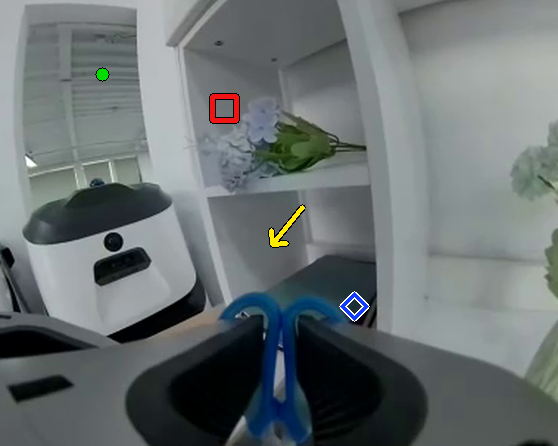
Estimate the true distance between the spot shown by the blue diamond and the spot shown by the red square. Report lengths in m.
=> Around 0.368 m
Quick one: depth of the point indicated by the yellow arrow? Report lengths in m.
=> Around 0.450 m
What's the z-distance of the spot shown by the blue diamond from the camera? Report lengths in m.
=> Around 0.280 m
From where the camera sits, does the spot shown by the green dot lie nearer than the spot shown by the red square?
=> No
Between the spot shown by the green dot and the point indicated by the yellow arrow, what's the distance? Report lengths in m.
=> Around 3.130 m
